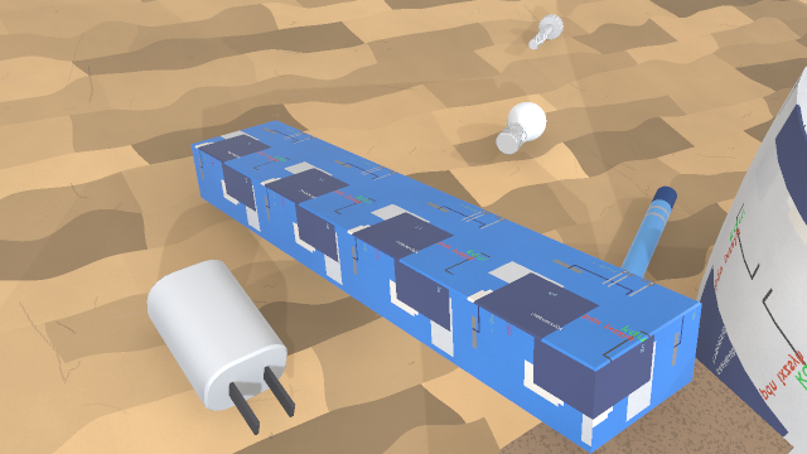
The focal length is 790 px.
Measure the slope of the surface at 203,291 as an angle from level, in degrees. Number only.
0
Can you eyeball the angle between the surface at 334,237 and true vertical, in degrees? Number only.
0
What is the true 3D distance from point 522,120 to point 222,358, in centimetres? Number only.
20.4
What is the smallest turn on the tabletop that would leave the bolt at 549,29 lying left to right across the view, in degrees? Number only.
61
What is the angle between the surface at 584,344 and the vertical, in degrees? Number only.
68
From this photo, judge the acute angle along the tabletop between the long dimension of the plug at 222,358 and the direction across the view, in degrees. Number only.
53
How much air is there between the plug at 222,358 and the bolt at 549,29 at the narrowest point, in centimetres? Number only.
25.6
